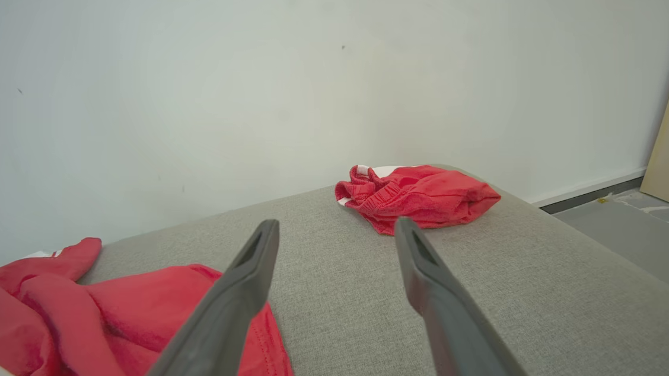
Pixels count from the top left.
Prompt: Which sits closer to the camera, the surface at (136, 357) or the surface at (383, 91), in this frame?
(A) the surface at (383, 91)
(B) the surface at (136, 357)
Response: B

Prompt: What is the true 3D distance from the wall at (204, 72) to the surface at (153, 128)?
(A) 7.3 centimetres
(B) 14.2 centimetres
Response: B

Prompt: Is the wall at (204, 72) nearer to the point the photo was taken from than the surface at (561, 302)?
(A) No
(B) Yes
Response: A

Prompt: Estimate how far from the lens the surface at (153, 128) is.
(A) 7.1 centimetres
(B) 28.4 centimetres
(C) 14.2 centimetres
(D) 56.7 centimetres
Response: D

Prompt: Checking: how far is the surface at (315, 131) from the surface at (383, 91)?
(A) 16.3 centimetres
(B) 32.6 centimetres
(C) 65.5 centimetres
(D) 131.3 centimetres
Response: A

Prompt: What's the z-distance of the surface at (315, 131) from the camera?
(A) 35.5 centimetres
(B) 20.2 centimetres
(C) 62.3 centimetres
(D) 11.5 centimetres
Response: C

